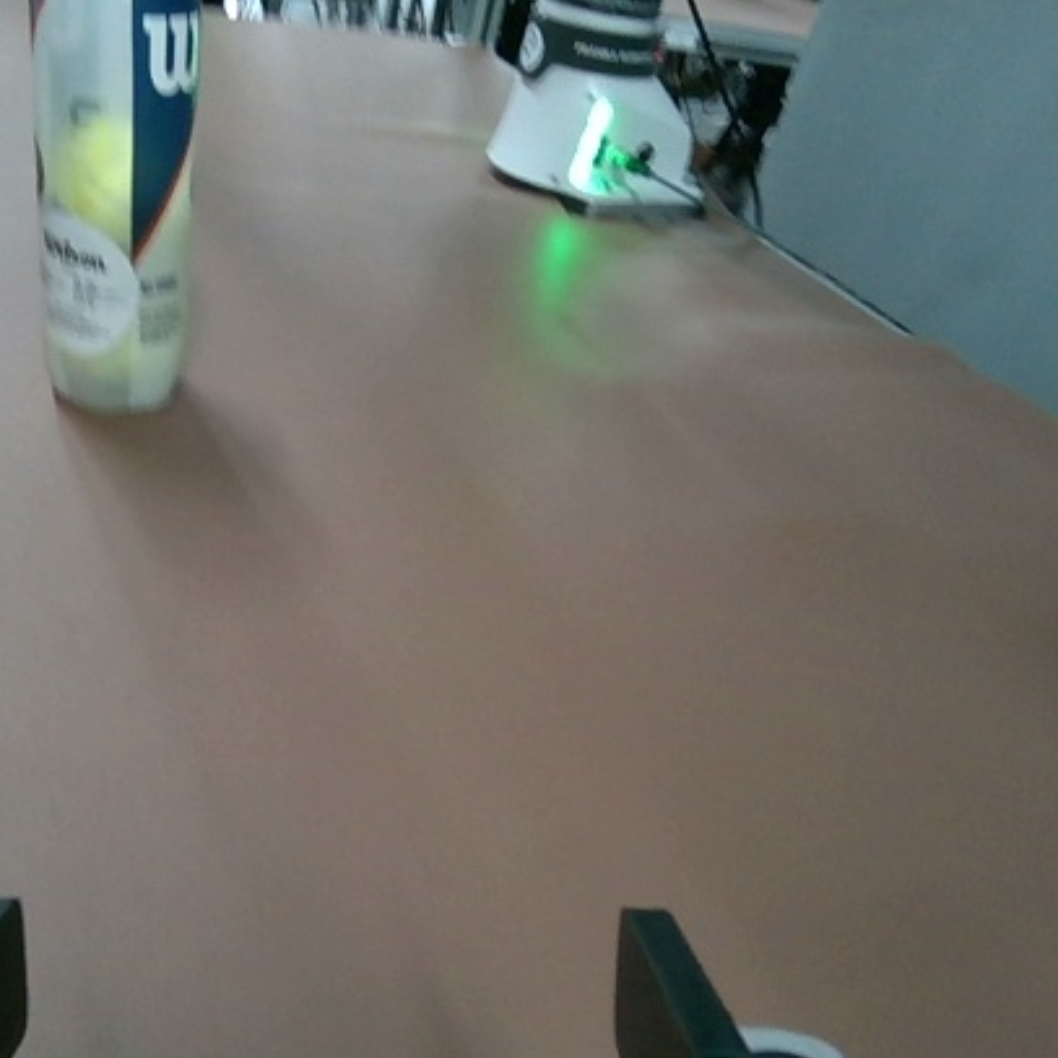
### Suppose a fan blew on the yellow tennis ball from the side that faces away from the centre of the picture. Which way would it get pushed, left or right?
right

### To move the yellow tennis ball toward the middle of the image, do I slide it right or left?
right

